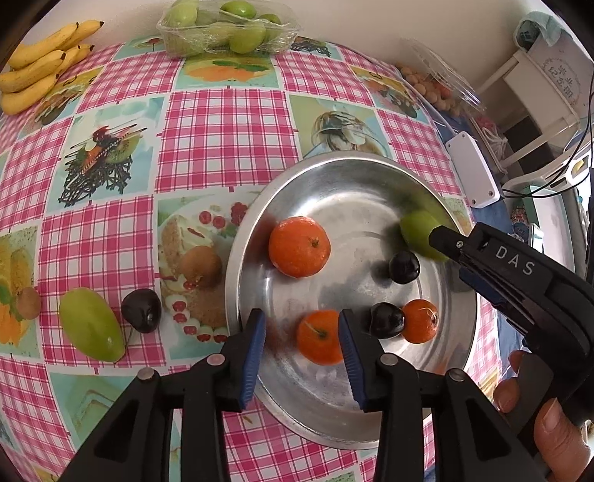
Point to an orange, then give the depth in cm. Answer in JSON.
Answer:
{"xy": [318, 337], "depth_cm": 13.9}

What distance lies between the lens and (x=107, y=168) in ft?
0.48

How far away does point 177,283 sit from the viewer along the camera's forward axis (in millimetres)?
143

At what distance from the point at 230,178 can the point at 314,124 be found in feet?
0.36

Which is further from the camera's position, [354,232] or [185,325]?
[354,232]

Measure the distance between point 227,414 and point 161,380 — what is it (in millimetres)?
93

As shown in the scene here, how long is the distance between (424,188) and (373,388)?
0.20m

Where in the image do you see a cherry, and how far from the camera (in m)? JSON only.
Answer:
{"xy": [141, 310], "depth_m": 0.114}

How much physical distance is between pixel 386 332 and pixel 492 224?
31.1 cm

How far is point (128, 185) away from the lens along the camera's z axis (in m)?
0.15

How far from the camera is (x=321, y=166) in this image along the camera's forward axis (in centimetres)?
16.8

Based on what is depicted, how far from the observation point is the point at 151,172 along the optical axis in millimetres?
158

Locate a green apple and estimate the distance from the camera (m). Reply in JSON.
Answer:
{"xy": [416, 231], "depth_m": 0.190}

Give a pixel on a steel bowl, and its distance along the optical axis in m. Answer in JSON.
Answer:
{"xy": [378, 176], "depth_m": 0.197}

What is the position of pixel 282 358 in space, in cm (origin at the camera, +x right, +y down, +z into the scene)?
(-1.0, 7.8, 14.3)

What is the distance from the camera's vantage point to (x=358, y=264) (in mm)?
187

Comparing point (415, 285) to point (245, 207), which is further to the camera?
point (415, 285)

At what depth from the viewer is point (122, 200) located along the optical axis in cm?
14.4

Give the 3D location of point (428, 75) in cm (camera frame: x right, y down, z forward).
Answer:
(27.7, -36.4, 35.6)

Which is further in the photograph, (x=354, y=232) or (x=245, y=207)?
(x=354, y=232)

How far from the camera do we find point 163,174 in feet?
0.53

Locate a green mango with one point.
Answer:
(89, 323)
